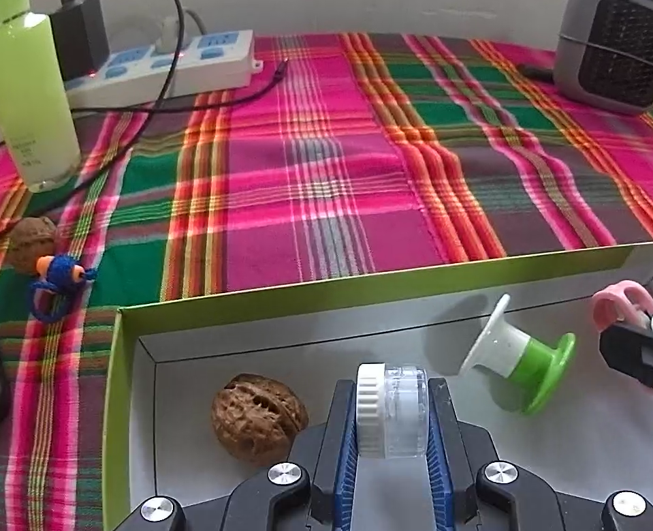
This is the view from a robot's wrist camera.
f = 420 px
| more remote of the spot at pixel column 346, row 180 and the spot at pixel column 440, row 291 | the spot at pixel column 346, row 180 |
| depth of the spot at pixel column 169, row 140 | 25.2 centimetres |
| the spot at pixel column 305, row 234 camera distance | 19.4 centimetres |
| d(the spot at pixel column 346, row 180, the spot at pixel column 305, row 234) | 4.7 centimetres |
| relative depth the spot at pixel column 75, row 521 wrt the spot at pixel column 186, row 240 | -8.4 centimetres |
